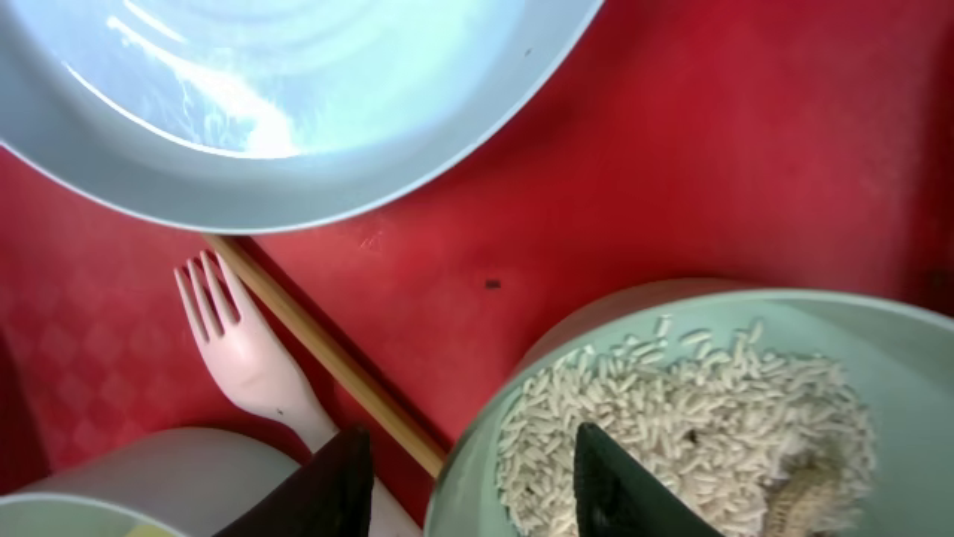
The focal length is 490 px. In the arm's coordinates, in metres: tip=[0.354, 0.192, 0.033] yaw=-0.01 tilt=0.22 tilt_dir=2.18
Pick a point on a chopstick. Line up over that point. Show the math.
Chopstick: pixel (349, 373)
Going straight down, the gripper lands at: (491, 357)
Gap right in the picture ≈ -0.040 m
Gap up in the picture ≈ -0.005 m
Picture right, in the arm's axes = (cos(yaw), sin(yaw)) = (cos(-0.01), sin(-0.01)) = (1.000, -0.010)
Picture up, in the arm's axes = (-sin(yaw), cos(yaw)) = (0.010, 1.000)
Move = gap right * picture right + gap up * picture up = -0.040 * (1.000, -0.010) + (-0.005) * (0.010, 1.000) = (-0.040, -0.005) m
New position = tip + move = (0.354, 0.192) + (-0.040, -0.005) = (0.314, 0.187) m
Length of the move = sqrt((-0.040)^2 + (-0.005)^2) = 0.040 m
Lined up before the move (within 0.02 m)? 0.040 >= 0.02, so no
